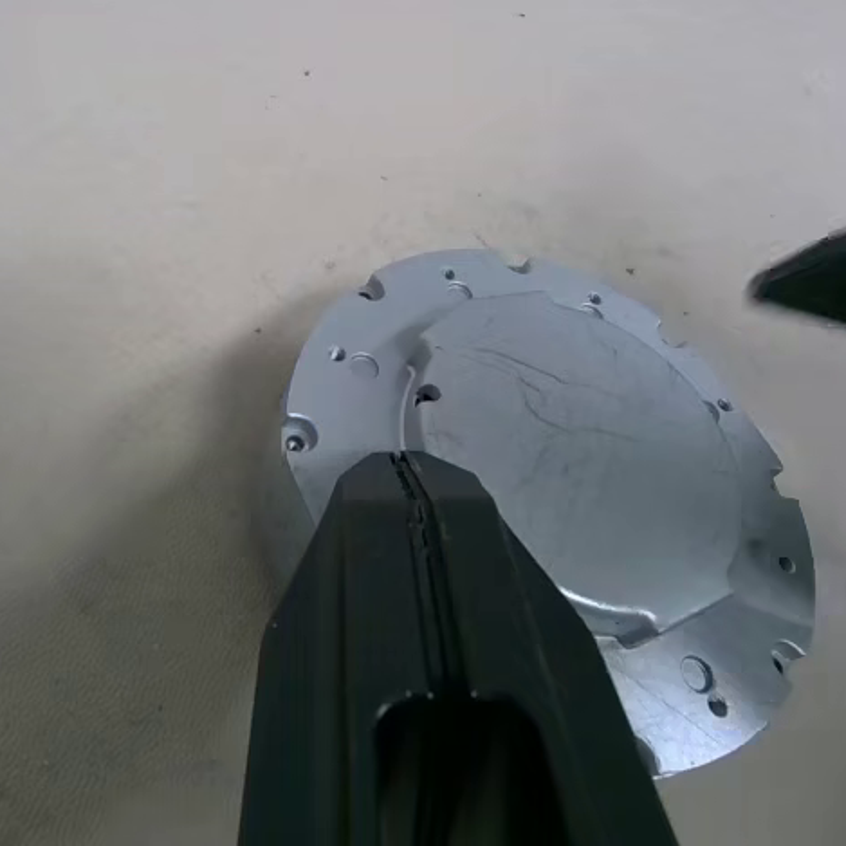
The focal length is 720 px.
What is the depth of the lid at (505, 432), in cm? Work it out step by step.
Real span ≈ 9.2 cm
Edges: (333, 305), (804, 654)
Apparent span = sqrt((804 - 333)^2 + (654 - 305)^2) = 586 px
Depth = focal length * real span / apparent span = 720 * 9.2 / 586 = 11.3 cm
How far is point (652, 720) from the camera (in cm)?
9.7
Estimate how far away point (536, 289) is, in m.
0.135
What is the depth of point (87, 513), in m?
0.117
